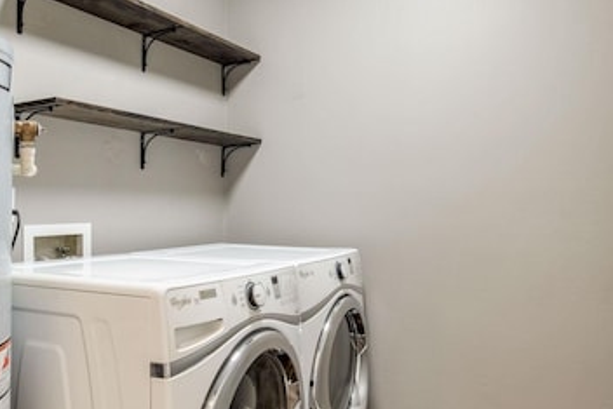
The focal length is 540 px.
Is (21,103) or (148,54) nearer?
(21,103)

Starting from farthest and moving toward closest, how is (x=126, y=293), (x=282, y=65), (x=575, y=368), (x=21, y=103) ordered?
(x=282, y=65) > (x=575, y=368) > (x=21, y=103) > (x=126, y=293)

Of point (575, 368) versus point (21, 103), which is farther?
point (575, 368)

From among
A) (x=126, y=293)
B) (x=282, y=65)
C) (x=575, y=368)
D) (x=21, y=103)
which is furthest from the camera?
(x=282, y=65)

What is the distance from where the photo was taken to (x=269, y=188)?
8.88 ft

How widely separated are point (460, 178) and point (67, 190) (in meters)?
1.57

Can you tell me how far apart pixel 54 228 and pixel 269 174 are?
1.14 meters

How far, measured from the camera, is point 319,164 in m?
2.59

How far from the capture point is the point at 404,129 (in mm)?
2435

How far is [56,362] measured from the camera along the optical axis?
1.21m

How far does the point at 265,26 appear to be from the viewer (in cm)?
274

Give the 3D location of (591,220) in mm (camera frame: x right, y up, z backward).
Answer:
(1049, -64, -2144)

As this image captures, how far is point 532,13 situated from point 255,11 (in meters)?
1.27

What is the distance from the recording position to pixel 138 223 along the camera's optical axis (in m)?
2.25

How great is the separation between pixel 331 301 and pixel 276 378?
1.55 ft

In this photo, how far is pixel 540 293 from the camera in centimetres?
220

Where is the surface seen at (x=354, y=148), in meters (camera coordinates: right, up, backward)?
(0.21, 0.25, -2.52)

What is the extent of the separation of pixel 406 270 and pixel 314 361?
2.47 feet

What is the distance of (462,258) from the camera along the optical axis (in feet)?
7.62

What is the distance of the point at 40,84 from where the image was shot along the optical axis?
182cm

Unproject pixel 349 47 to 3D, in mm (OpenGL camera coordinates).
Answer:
(184, 713, -2552)

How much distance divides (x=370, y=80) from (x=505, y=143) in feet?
2.10

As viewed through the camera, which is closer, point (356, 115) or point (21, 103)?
point (21, 103)
